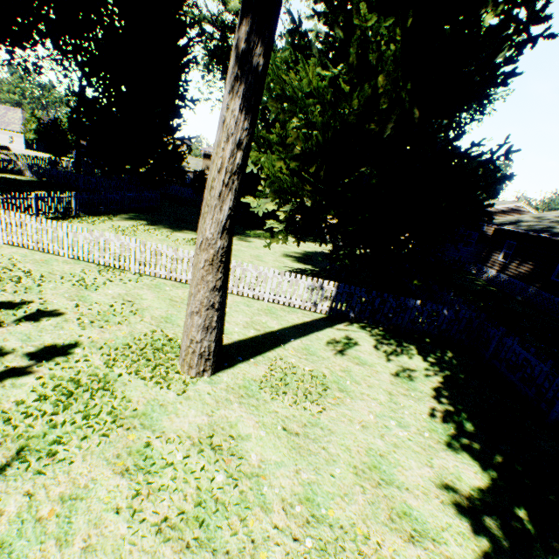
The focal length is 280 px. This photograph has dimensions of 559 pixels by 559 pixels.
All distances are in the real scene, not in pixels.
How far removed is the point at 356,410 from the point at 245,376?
2.47 metres

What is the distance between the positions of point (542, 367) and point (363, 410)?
519cm

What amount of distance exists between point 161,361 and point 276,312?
4337 mm

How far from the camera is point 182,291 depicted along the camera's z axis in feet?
31.8

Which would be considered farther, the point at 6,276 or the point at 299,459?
the point at 6,276

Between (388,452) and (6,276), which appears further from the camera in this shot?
(6,276)

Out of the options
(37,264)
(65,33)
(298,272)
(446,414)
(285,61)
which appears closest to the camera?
(446,414)

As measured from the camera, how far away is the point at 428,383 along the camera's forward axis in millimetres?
7363

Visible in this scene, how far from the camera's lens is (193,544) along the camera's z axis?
3252 mm

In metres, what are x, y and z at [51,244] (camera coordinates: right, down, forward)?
(-8.31, -1.26, 10.20)

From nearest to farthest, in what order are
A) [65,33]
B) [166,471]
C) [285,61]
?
[166,471], [285,61], [65,33]

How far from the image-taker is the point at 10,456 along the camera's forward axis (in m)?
3.74

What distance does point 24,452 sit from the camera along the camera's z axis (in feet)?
12.6

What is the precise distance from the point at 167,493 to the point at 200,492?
0.43 meters

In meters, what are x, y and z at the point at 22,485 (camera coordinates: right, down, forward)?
(-3.19, 2.55, 3.46)

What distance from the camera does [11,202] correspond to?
1288cm

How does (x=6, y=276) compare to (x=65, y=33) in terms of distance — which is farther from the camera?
(x=65, y=33)

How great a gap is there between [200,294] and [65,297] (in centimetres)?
509

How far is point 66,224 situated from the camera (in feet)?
32.5

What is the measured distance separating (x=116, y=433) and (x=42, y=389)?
1.73 metres

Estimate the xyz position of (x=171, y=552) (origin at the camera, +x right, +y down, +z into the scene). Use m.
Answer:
(-1.22, 3.07, 3.15)

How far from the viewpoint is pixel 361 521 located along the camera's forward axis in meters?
3.85

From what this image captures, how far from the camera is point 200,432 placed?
183 inches
